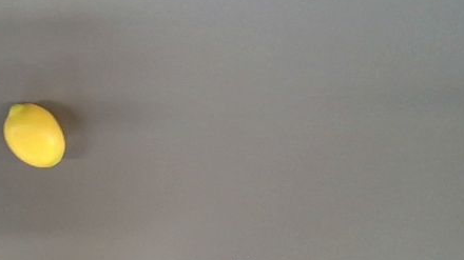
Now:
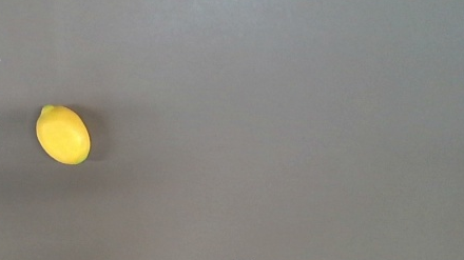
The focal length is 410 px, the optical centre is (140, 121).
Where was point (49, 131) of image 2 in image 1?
[18, 135]
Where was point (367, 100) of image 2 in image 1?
[363, 98]
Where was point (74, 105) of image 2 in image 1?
[46, 102]
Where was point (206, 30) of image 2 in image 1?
[194, 19]
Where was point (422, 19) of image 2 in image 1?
[431, 12]
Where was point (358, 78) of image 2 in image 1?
[356, 75]
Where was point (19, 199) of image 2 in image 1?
out of view
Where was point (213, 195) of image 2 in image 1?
[196, 194]
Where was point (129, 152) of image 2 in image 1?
[107, 150]
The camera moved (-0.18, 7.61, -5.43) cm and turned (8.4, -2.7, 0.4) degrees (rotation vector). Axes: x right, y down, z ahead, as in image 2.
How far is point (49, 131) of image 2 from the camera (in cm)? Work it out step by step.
Match in image 1: (18, 135)
Lens distortion: small
Without the rotation = (18, 135) rotated by (-8.4, 2.7, -0.4) degrees = (37, 196)
Shift in y = 196 - 131 = 65 px
Pixels from centre = 196 - 121 = 75 px
Depth = (focal length * move down - pixels from centre * move ahead) / shift = (410 * 7.61 - 75 * (-5.43)) / 65 = (3120.1 - (-407.25)) / 65 = 3527.35 / 65 = 54.3 cm
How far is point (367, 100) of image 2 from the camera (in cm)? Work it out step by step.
Match in image 1: (363, 98)
Lens distortion: small
Without the rotation = (363, 98) rotated by (-8.4, 2.7, -0.4) degrees = (389, 157)
Shift in y = 157 - 100 = 57 px
Pixels from centre = 157 - 121 = 36 px
Depth = (focal length * move down - pixels from centre * move ahead) / shift = (410 * 7.61 - 36 * (-5.43)) / 57 = (3120.1 - (-195.48)) / 57 = 3315.58 / 57 = 58.2 cm
